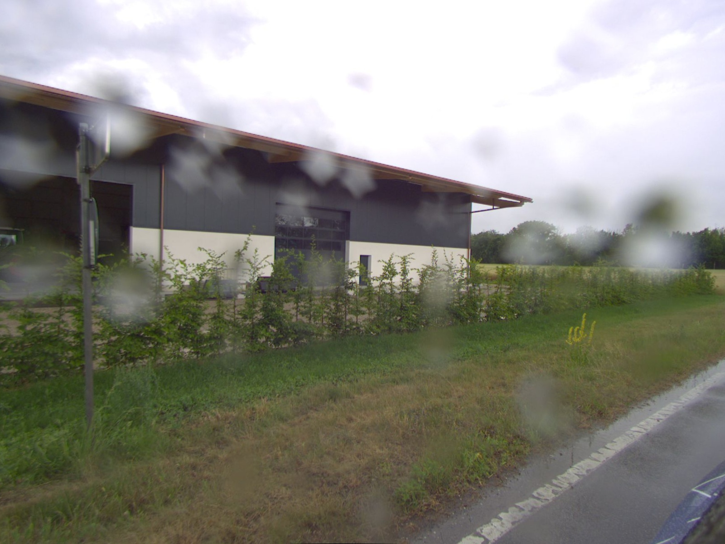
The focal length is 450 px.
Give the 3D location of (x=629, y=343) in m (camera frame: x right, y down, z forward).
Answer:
(5.01, 1.29, 8.67)

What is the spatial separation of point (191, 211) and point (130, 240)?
130 inches

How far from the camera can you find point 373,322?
32.5ft

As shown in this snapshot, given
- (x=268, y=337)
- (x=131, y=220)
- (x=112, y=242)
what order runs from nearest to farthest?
(x=268, y=337), (x=131, y=220), (x=112, y=242)

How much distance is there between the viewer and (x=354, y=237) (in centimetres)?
3106

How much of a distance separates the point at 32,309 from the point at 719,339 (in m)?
11.6

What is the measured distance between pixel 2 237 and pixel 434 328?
2591 centimetres

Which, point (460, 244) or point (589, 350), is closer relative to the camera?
point (589, 350)

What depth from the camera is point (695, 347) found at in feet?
25.5

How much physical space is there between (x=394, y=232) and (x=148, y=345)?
2812cm

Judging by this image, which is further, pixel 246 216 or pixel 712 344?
pixel 246 216

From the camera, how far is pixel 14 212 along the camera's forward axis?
35.2 metres

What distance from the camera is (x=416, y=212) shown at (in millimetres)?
35399

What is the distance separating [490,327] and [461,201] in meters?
29.1

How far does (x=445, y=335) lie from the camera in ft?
34.1

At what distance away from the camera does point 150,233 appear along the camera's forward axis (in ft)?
71.8

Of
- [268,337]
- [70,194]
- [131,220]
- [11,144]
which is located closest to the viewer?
[268,337]

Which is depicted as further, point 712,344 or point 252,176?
point 252,176

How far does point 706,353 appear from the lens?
759cm

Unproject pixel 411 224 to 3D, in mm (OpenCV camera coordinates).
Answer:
(3754, -3571, 35015)

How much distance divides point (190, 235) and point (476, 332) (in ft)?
56.6

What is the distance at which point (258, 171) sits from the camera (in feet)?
84.5

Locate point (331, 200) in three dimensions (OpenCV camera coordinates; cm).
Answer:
(-208, -456, 2955)
